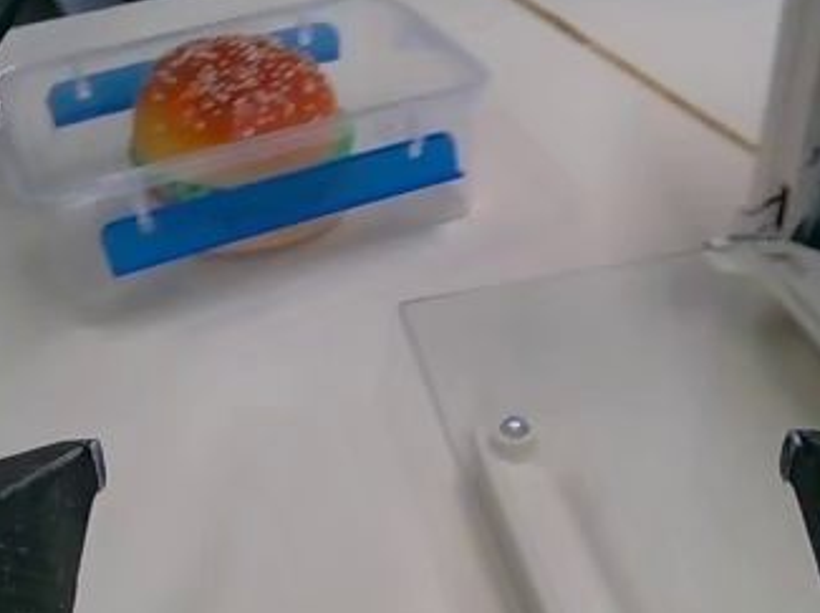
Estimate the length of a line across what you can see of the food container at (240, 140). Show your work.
Real size ≈ 18.7 cm
Opposite edges: (8, 191), (481, 88)
Size in pixels = √((481 - 8)² + (191 - 88)²) = 484 px
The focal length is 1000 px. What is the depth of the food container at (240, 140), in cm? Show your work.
Depth = focal length × real size / size in pixels = 1000 × 18.7 / 484 = 38.6 cm
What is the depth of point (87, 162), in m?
0.476
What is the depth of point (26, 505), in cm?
8.2
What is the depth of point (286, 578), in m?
0.297
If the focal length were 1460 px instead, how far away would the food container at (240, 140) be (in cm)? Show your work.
Depth = focal length × real size / size in pixels = 1460 × 18.7 / 484 = 56.4 cm
